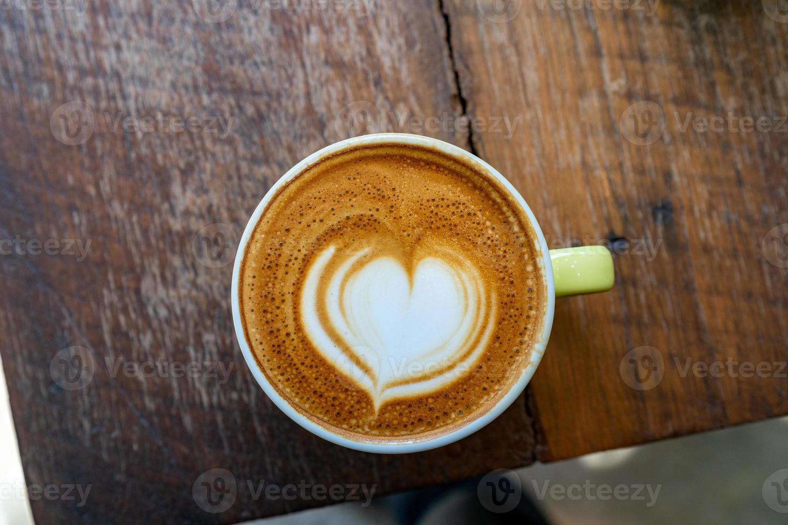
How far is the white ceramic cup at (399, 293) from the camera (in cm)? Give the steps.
Opposite edges: (497, 170), (288, 418)
Actual size ≈ 9.7 cm
Size in the image = √((497 - 288)² + (418 - 170)²) = 324 px
Focal length ≈ 860 px
Distance from the camera = focal length × actual size / size in the image = 860 × 9.7 / 324 = 25.7 cm
